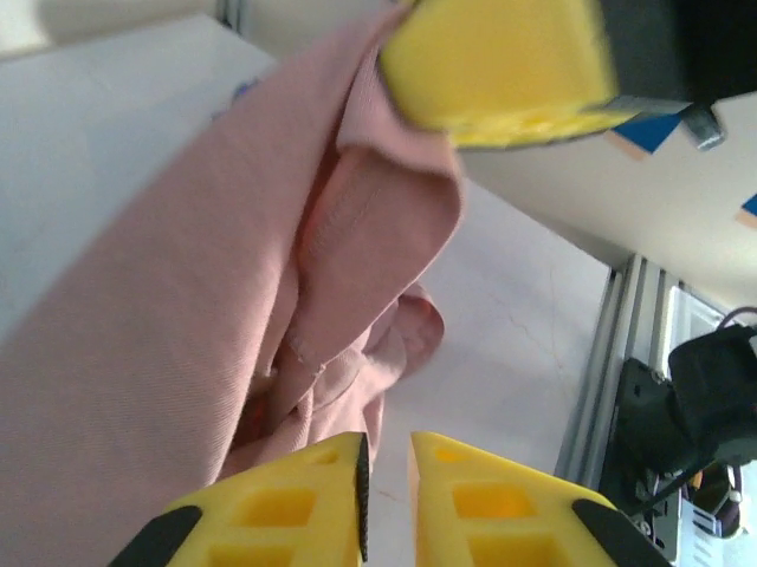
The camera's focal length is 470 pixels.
Q: Along the gripper's axis, how far is the pink fabric at [266, 260] ahead of the jaws? (in centimetres) Digits only.
A: 2.0
Q: Is the pink fabric at [266, 260] positioned to the left or right of the gripper in this frame?
A: left
Q: Tell me the up/down offset of the pink fabric at [266, 260] relative to the end effector's line of sight in the wrist image. (in centimetres) Digits only. Use signs: + is down.
A: -3.4
